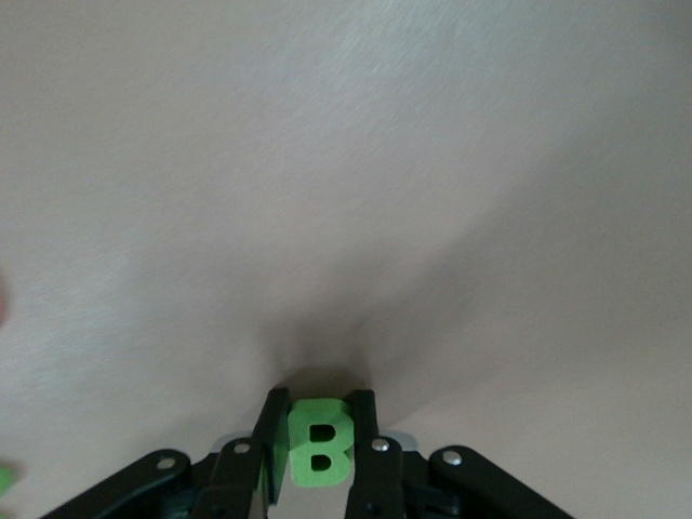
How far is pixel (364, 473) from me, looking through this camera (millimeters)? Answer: Estimated at 103 mm.
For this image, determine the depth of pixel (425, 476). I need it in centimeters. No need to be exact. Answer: I'd estimate 11 cm.
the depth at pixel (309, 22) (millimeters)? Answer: Somewhere near 137 mm.
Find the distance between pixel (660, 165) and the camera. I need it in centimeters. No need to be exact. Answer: I'd say 15 cm.
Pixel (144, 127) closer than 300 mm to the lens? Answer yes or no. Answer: yes
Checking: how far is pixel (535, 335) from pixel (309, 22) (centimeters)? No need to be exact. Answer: That's roughly 14 cm.
